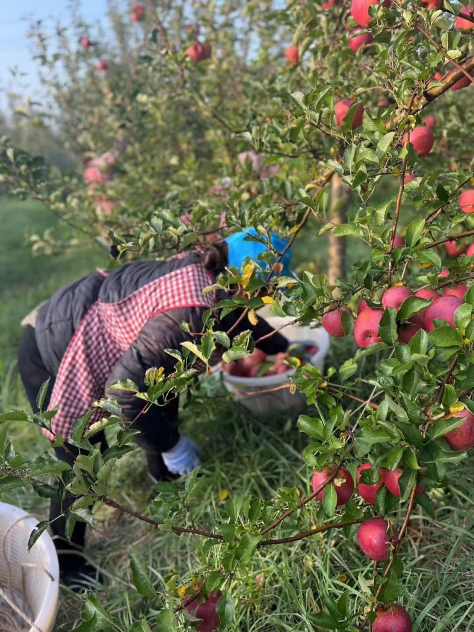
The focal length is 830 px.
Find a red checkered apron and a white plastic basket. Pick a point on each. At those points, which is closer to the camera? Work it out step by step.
Red checkered apron: at (116, 340), depth ≈ 282.1 cm
White plastic basket: at (279, 379), depth ≈ 319.4 cm
Comparison: 282.1 < 319.4
Answer: red checkered apron
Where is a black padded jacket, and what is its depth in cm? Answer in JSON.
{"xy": [149, 337], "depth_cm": 260.2}
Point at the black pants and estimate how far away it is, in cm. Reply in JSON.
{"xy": [147, 439], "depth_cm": 285.8}
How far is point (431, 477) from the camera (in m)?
1.977
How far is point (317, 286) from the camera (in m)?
2.103
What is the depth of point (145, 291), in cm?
269.7
